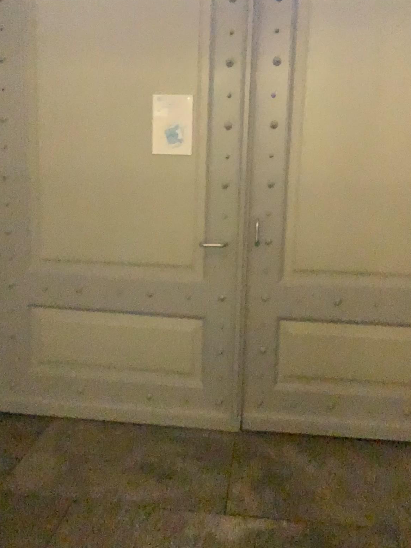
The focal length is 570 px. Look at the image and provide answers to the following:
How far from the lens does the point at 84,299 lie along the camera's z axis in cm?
317

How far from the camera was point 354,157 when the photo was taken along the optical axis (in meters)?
2.86

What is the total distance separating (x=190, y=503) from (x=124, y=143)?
1.78 meters

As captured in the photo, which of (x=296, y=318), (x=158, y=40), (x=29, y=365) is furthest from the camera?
(x=29, y=365)

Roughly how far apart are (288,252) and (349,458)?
1.11 metres

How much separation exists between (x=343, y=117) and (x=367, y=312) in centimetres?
103

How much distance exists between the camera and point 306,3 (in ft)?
8.94

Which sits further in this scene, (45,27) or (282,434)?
(282,434)

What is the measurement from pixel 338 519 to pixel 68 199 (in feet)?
6.71

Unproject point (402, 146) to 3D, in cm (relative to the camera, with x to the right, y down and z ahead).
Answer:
(99, -64, 283)

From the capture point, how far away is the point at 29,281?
3182 millimetres

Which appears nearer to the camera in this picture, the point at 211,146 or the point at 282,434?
the point at 211,146

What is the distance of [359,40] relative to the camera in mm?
2743

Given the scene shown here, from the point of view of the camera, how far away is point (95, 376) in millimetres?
3248

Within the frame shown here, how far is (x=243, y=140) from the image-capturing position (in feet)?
9.44

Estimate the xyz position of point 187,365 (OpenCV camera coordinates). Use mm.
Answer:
(-97, 504, 3158)

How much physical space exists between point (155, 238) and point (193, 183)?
1.19 feet

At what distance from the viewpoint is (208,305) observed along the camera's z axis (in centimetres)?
307

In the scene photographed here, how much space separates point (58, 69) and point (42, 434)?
1.96 meters

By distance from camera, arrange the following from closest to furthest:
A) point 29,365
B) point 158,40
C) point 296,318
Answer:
1. point 158,40
2. point 296,318
3. point 29,365

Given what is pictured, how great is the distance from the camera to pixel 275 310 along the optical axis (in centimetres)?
306

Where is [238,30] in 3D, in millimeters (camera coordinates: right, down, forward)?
(163, -1219, 2770)

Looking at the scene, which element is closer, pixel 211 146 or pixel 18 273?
pixel 211 146
